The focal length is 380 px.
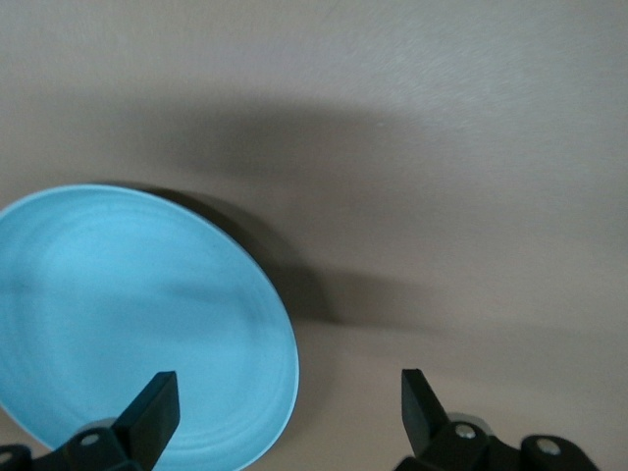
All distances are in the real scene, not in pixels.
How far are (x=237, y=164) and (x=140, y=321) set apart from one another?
0.12 m

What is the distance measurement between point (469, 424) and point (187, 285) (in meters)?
0.17

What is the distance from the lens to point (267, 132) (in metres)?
0.19

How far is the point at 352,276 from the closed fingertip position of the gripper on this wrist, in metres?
0.07

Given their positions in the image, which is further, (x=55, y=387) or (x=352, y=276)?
(x=55, y=387)

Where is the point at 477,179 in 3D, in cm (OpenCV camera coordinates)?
(7.9, -2.8, 18.6)

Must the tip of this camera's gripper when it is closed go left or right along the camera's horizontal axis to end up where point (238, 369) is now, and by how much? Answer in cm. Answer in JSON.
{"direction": "left", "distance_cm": 3.7}

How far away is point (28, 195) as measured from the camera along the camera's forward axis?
7.73 inches

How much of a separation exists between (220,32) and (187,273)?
12.7 centimetres

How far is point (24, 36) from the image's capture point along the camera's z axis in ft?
0.62

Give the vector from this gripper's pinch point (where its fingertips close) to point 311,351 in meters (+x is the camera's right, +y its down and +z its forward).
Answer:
(0.008, 0.009, 0.065)

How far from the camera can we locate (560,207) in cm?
18.5

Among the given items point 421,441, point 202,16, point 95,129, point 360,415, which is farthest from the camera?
point 360,415

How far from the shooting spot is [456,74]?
17.2cm

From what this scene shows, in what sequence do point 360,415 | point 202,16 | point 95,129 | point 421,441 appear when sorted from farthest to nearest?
point 360,415 > point 95,129 > point 202,16 > point 421,441

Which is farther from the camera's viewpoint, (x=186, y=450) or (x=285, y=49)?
(x=186, y=450)

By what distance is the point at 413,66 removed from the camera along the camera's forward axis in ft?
0.57

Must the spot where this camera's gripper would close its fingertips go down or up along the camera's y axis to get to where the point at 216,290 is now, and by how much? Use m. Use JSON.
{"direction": "up", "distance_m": 0.029}

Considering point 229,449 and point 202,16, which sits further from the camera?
point 229,449

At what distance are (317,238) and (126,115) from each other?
4.65 inches

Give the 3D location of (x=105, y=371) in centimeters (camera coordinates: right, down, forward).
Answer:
(-13.7, 8.7, 24.4)

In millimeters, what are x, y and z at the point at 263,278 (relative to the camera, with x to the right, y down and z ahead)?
(-29, 22, 207)

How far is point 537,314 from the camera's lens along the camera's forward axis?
204 millimetres

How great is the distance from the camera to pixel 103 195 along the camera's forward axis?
0.664 feet

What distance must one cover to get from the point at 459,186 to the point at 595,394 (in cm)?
14.9

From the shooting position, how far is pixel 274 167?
195mm

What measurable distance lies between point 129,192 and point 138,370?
0.12 m
